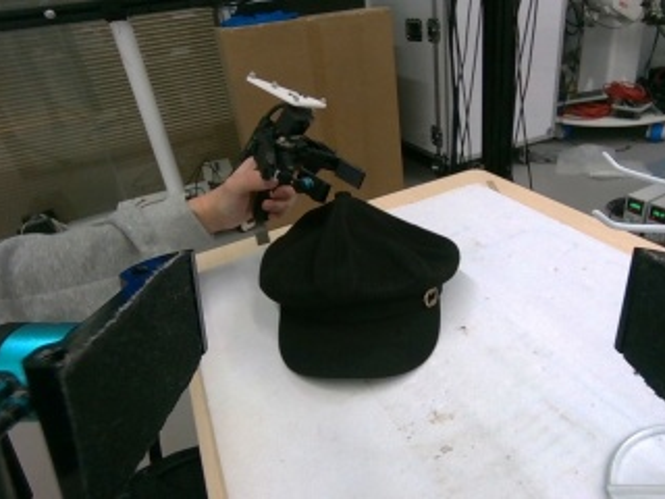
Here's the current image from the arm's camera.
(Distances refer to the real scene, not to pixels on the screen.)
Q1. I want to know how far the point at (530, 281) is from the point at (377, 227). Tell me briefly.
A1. Estimated: 19.3 centimetres.

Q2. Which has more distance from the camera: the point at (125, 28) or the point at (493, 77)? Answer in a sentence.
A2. The point at (125, 28) is farther.

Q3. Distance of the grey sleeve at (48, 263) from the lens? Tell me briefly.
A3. Depth: 46.9 centimetres.

